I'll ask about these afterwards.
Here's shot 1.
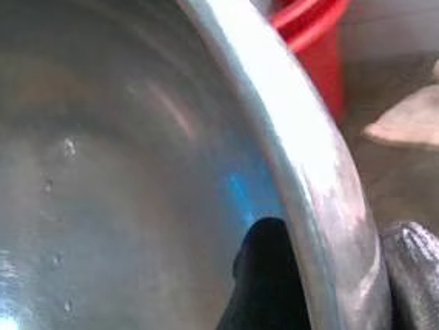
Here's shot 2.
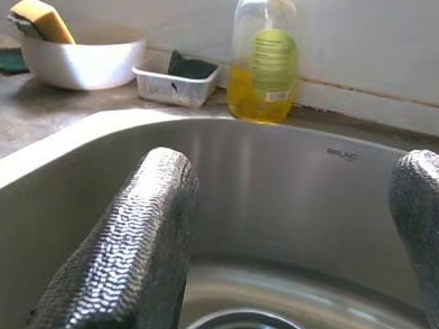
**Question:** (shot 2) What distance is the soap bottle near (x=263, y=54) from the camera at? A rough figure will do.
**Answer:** 43 cm.

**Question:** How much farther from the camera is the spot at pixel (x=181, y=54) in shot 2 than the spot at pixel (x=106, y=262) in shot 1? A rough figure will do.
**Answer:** 41 cm.

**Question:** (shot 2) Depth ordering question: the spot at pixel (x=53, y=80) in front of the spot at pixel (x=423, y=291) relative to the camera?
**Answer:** Nope.

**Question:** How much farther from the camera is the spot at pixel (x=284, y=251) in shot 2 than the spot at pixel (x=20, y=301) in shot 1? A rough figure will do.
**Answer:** 35 cm.

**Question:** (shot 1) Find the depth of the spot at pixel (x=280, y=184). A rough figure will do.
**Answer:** 6 cm.

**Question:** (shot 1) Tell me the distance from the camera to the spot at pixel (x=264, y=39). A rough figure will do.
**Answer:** 7 cm.

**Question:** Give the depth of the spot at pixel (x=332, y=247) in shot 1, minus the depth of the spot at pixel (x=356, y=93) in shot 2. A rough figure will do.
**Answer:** -42 cm.

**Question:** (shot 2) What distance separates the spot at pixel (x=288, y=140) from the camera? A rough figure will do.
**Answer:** 46 cm.

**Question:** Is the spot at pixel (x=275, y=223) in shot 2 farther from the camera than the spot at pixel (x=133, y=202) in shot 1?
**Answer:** Yep.

